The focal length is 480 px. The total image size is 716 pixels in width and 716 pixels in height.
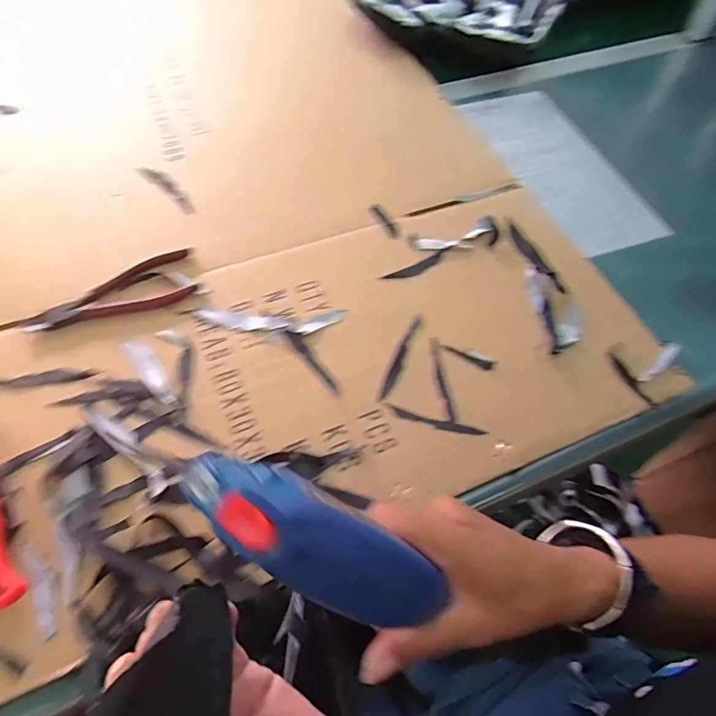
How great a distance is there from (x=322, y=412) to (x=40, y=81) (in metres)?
0.626

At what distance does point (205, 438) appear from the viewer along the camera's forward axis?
0.390m

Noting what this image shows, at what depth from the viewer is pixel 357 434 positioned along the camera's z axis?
402 millimetres

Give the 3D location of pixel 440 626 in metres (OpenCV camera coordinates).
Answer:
(0.041, 0.134, 0.238)

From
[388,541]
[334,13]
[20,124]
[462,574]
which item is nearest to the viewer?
[388,541]

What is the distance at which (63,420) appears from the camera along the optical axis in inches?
15.42

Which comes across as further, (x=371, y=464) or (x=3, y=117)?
(x=3, y=117)

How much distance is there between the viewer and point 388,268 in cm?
50.5

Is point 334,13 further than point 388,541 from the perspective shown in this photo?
Yes

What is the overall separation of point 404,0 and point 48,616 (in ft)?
2.958

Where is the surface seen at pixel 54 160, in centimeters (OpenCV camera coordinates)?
(-35.1, -22.8, 55.1)

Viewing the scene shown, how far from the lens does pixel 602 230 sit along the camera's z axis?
24.95 inches

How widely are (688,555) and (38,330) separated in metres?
0.563

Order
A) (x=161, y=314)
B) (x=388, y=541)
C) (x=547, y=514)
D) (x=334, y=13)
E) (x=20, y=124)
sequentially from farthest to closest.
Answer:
(x=547, y=514) → (x=334, y=13) → (x=20, y=124) → (x=161, y=314) → (x=388, y=541)

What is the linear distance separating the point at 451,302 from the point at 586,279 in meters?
0.155

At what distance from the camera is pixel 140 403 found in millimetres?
402

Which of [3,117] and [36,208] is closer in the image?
[36,208]

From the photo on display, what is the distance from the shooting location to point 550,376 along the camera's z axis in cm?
44.3

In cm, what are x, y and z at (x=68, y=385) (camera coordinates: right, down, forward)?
(-24.9, 2.3, 41.1)

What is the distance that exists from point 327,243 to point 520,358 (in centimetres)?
23.0

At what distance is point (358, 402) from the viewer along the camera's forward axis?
1.368ft

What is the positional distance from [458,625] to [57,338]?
0.406 metres

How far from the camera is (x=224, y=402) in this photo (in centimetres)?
41.1
